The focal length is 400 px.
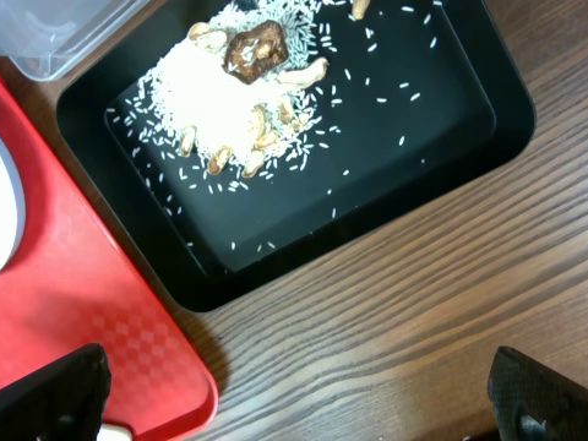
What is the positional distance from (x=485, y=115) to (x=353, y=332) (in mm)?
189

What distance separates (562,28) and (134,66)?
0.28m

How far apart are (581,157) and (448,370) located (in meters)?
0.18

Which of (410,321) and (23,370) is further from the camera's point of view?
(23,370)

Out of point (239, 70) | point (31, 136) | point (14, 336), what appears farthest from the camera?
point (14, 336)

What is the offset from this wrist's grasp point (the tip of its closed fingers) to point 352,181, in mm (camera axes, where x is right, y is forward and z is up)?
(41, 190, 62)

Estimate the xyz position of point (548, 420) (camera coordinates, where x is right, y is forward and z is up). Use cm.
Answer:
(4.8, 7.3, -3.8)

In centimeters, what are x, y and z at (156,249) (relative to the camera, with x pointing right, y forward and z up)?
(-10.4, 30.2, -2.2)

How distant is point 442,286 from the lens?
0.975ft

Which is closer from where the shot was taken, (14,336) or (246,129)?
(246,129)

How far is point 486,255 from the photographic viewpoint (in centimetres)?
28.5

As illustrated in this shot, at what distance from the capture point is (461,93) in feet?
0.84

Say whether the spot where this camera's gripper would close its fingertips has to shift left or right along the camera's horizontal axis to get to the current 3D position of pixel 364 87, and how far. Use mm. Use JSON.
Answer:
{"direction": "right", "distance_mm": 46}

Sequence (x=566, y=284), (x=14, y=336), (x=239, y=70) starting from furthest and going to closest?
1. (x=14, y=336)
2. (x=566, y=284)
3. (x=239, y=70)

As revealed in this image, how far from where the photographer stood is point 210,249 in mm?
323

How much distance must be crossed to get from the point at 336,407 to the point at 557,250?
8.56 inches

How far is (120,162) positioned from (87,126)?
0.111 ft

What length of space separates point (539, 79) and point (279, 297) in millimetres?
240

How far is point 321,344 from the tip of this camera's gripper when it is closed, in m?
0.25

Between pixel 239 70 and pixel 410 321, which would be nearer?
pixel 239 70

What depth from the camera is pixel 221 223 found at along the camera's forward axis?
0.31 m

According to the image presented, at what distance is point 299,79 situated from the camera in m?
0.27

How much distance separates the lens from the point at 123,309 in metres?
0.36

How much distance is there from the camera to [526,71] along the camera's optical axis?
0.25 metres

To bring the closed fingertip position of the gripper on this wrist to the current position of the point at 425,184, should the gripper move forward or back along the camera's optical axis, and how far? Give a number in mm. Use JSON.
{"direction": "forward", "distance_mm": 176}

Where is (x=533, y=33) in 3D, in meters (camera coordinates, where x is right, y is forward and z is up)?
(0.148, 0.241, 0.115)

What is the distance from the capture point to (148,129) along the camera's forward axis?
0.30m
